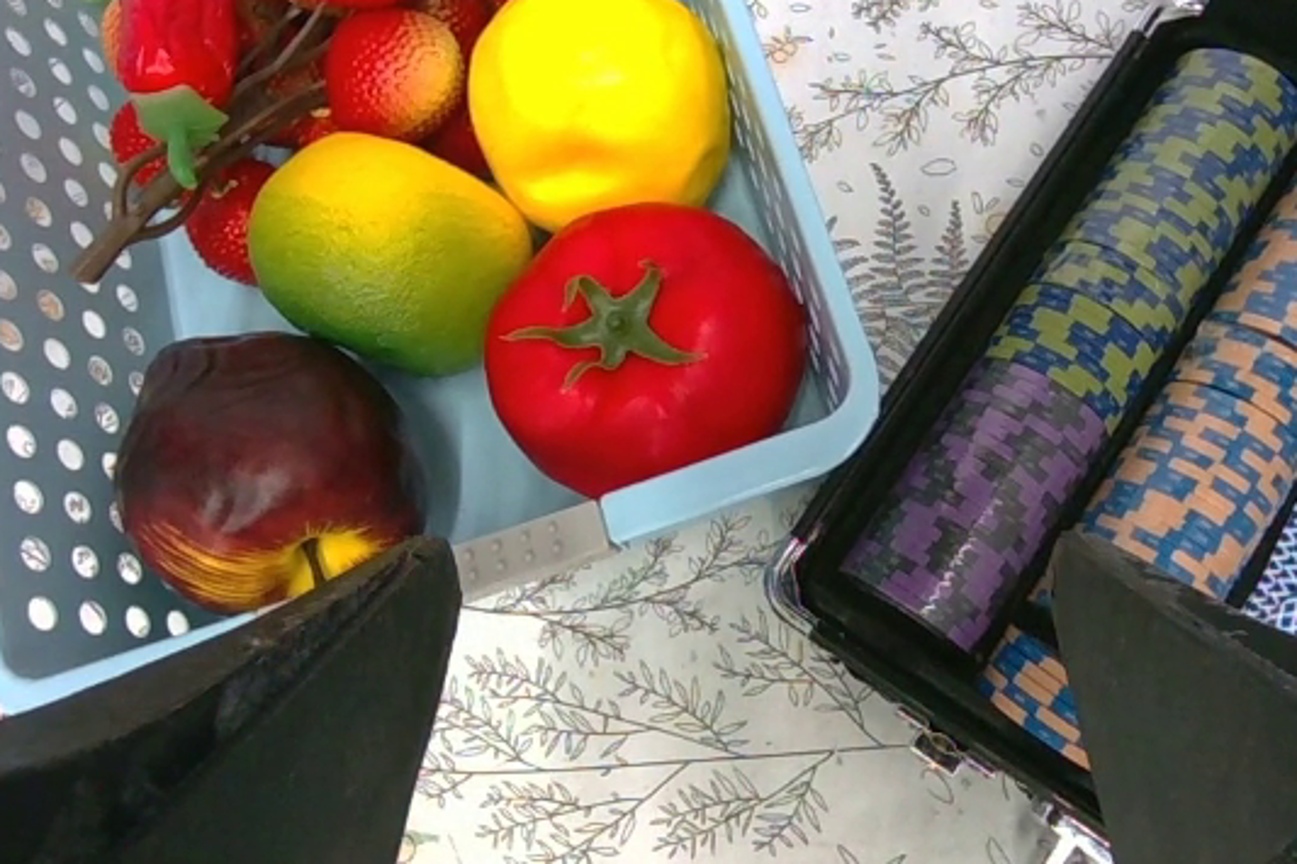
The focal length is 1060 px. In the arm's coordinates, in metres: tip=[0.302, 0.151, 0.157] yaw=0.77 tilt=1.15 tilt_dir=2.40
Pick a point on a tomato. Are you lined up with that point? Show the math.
Tomato: pixel (643, 354)
Where the gripper would land if lowered vertically: (816, 632)
Error right in the picture ≈ -0.038 m
Error up in the picture ≈ 0.064 m
Picture right, in the arm's axes = (cos(yaw), sin(yaw)) = (cos(0.77), sin(0.77)) = (0.718, 0.696)
Picture up, in the arm's axes = (-sin(yaw), cos(yaw)) = (-0.696, 0.718)
Move = error right × picture right + error up × picture up = -0.038 × (0.718, 0.696) + 0.064 × (-0.696, 0.718) = (-0.072, 0.020) m
New position = tip + move = (0.302, 0.151) + (-0.072, 0.020) = (0.230, 0.171) m
Distance to move = √((-0.072)² + 0.020²) = 0.075 m
Lined up (within 0.02 m)? 0.075 ≥ 0.02, so no
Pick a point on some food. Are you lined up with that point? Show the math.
Food: pixel (264, 456)
Where the gripper would land if lowered vertically: (816, 632)
Error right in the picture ≈ -0.129 m
Error up in the picture ≈ 0.040 m
Picture right, in the arm's axes = (cos(yaw), sin(yaw)) = (cos(0.77), sin(0.77)) = (0.718, 0.696)
Picture up, in the arm's axes = (-sin(yaw), cos(yaw)) = (-0.696, 0.718)
Move = error right × picture right + error up × picture up = -0.129 × (0.718, 0.696) + 0.040 × (-0.696, 0.718) = (-0.120, -0.061) m
New position = tip + move = (0.302, 0.151) + (-0.120, -0.061) = (0.182, 0.090) m
Distance to move = √((-0.120)² + (-0.061)²) = 0.135 m
Lined up (within 0.02 m)? 0.135 ≥ 0.02, so no
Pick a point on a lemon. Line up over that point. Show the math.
Lemon: pixel (599, 110)
Where the gripper would land if lowered vertically: (816, 632)
Error right in the picture ≈ -0.050 m
Error up in the picture ≈ 0.128 m
Picture right, in the arm's axes = (cos(yaw), sin(yaw)) = (cos(0.77), sin(0.77)) = (0.718, 0.696)
Picture up, in the arm's axes = (-sin(yaw), cos(yaw)) = (-0.696, 0.718)
Move = error right × picture right + error up × picture up = -0.050 × (0.718, 0.696) + 0.128 × (-0.696, 0.718) = (-0.125, 0.057) m
New position = tip + move = (0.302, 0.151) + (-0.125, 0.057) = (0.177, 0.208) m
Distance to move = √((-0.125)² + 0.057²) = 0.137 m
Already lined up (within 0.02 m)? 0.137 ≥ 0.02, so no
